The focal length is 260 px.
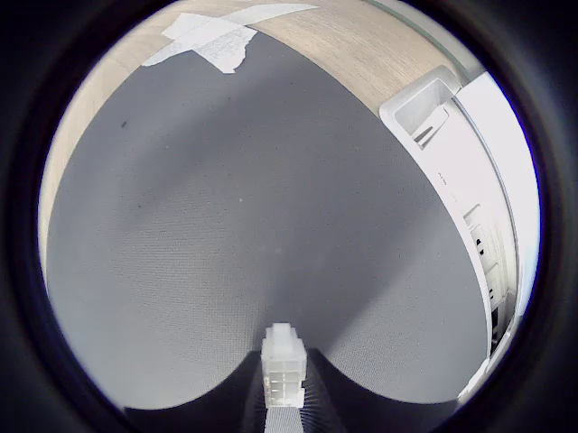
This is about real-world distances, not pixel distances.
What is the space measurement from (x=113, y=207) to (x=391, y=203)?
0.108m

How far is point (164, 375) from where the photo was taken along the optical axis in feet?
0.242

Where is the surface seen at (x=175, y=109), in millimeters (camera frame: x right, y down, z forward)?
(-46, -45, 79)

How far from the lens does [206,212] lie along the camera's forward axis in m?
0.079

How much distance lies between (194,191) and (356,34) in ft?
0.384

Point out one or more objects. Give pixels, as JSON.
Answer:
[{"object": "white terminal", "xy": [284, 365]}]

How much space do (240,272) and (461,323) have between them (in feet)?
0.371

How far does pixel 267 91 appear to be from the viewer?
0.083 metres

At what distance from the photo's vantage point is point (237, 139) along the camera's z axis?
8.1 centimetres

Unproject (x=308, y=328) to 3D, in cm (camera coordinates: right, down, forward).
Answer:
(0.6, 3.6, 8.1)

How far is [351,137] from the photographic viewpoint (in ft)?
0.278

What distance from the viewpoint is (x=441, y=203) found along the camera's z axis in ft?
0.288

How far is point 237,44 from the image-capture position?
0.271ft

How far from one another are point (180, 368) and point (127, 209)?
0.067 meters

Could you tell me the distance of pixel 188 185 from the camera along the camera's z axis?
0.079m
